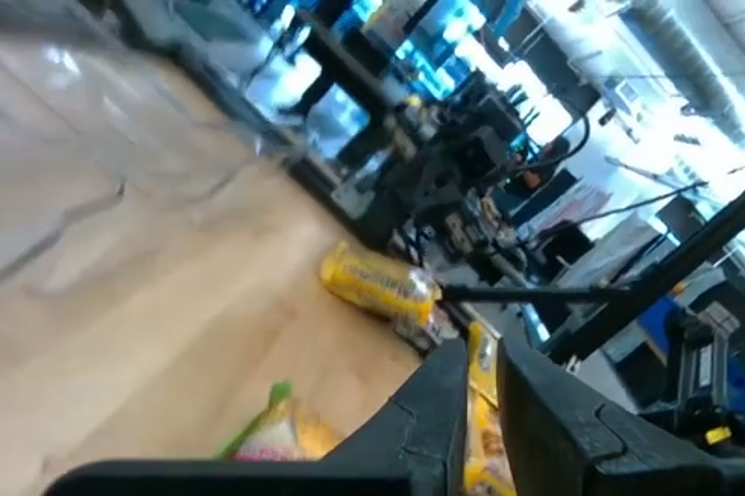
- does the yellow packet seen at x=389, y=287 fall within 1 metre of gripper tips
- Yes.
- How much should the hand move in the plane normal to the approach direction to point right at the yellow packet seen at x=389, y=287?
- Left: 2.5 inches and down: 5.7 inches.
